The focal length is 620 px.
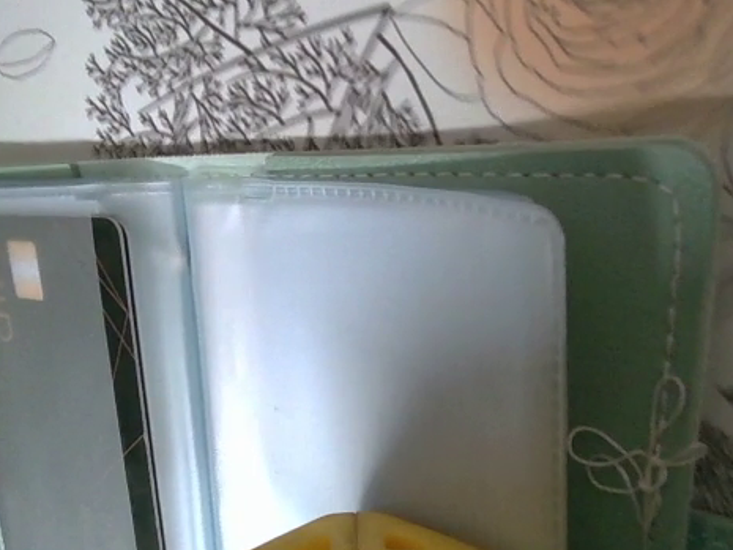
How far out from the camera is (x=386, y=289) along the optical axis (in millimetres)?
88

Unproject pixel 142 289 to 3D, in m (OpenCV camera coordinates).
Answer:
(-0.041, 0.003, 0.111)

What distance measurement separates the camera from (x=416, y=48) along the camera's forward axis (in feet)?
0.262

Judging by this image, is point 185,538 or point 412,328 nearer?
point 412,328

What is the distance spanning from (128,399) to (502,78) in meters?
0.090

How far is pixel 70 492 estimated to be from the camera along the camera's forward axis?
5.38 inches

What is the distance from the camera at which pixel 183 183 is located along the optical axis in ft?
0.339

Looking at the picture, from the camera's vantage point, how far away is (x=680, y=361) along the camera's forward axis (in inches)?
2.75

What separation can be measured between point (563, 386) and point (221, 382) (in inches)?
2.30

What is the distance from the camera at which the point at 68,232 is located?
11.8 cm

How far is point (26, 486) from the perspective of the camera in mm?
147

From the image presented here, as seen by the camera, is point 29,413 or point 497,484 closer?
point 497,484

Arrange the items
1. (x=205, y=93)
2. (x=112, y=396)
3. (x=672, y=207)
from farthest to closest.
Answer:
1. (x=112, y=396)
2. (x=205, y=93)
3. (x=672, y=207)

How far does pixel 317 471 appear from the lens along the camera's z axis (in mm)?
101

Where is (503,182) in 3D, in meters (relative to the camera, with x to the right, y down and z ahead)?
(0.017, -0.011, 0.077)

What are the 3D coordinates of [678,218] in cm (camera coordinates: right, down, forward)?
(3.4, -0.6, 6.8)

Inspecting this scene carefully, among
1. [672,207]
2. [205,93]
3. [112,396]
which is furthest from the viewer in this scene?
[112,396]

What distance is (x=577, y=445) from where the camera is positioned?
0.078 m

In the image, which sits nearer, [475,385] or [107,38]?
[475,385]

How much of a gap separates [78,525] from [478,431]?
0.342 feet

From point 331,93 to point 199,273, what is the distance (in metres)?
0.039

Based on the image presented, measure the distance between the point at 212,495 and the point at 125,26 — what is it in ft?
0.282

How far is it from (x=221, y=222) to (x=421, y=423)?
0.148 ft
